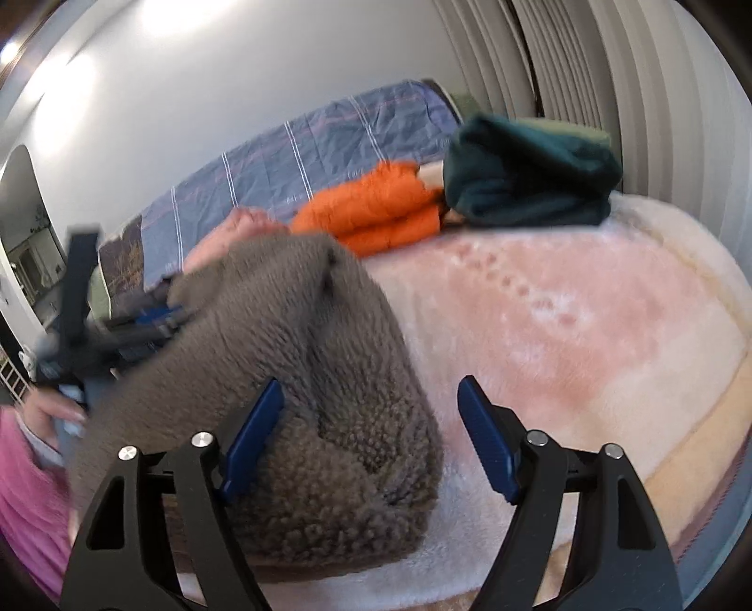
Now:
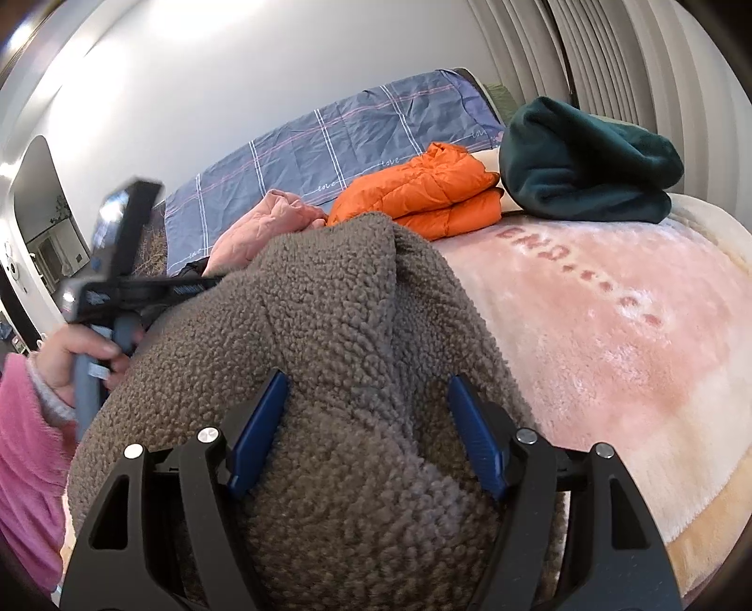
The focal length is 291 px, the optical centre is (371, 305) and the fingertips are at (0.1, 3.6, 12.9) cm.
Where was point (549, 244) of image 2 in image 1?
[479, 253]
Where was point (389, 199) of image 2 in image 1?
[336, 216]
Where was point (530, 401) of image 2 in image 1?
[437, 394]
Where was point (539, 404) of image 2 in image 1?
[447, 396]
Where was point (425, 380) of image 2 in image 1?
[339, 382]
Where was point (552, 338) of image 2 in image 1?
[465, 338]
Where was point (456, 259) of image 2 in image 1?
[393, 269]
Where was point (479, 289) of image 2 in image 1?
[409, 296]
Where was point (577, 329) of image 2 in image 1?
[490, 330]
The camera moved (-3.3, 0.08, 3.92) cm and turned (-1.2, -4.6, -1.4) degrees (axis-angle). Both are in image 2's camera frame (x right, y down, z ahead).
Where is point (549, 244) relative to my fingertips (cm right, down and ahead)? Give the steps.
Match in image 1: (479, 253)
Lens distortion: too large to triangulate
Depth by eye ≈ 23.7 cm
Right of the camera ≈ 17.1 cm
Down from the camera ≈ -5.8 cm
Offset = (right, down, depth) - fingertips = (17.1, -5.8, 23.7) - (0.1, 3.6, 12.9) = (17.0, -9.4, 10.8) cm
Between the fingers? no
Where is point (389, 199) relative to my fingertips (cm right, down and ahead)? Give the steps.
Match in image 1: (336, 216)
Lens distortion: too large to triangulate
Depth by eye ≈ 31.7 cm
Right of the camera ≈ 2.1 cm
Down from the camera ≈ -12.1 cm
Offset = (right, down, depth) - fingertips = (2.1, -12.1, 31.7) - (0.1, 3.6, 12.9) = (2.0, -15.7, 18.8) cm
Between the fingers? no
